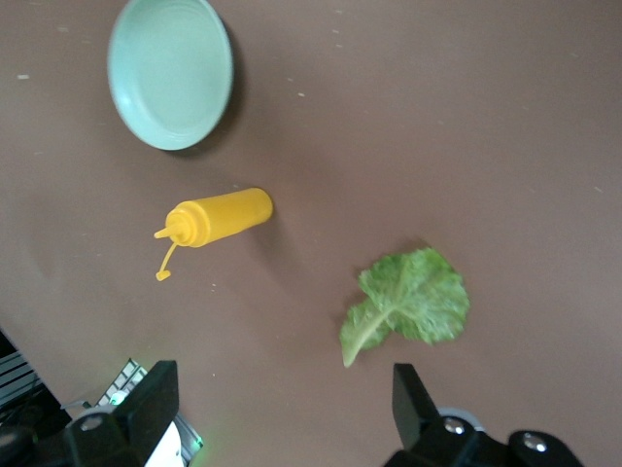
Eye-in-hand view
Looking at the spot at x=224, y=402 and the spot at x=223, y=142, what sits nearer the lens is the spot at x=223, y=142.
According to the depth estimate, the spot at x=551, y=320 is 392 mm from the camera.
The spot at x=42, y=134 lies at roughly 633 mm from the camera.
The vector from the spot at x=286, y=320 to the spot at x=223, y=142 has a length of 256 mm.
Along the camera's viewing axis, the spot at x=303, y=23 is 427 mm out.
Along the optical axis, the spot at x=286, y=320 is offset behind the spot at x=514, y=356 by 106 mm.
